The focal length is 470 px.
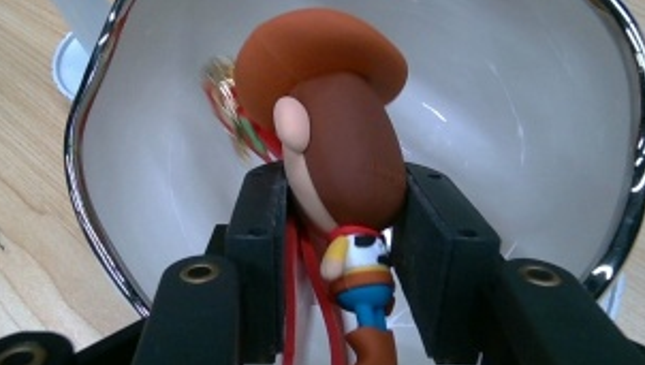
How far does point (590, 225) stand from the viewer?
10.2cm

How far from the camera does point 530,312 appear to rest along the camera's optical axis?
63 millimetres

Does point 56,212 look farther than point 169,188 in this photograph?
Yes

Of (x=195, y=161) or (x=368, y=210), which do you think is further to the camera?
(x=195, y=161)

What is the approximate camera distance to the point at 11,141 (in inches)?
8.36

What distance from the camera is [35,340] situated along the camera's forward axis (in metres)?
0.06

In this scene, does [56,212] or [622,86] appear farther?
[56,212]

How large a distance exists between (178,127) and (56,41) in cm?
14.8

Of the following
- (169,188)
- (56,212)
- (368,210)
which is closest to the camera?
(368,210)

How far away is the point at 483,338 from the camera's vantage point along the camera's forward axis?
76mm

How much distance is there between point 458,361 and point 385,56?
6.0cm

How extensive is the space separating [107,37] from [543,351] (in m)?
0.12

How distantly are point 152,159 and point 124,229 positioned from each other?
1.01 inches

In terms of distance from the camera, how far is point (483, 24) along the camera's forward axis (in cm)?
12.9

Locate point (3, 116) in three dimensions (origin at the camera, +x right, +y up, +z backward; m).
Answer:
(-0.155, 0.032, -0.219)

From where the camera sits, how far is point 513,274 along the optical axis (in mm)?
71

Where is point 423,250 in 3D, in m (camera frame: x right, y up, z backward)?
(0.018, -0.012, -0.084)

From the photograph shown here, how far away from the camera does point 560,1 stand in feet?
0.34

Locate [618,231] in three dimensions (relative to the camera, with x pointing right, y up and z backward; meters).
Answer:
(0.057, -0.010, -0.091)

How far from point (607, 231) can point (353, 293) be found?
0.170 ft

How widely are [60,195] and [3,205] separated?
0.03 metres

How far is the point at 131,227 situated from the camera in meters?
0.12

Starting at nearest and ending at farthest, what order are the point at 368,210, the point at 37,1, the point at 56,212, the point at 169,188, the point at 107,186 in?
the point at 368,210, the point at 107,186, the point at 169,188, the point at 56,212, the point at 37,1
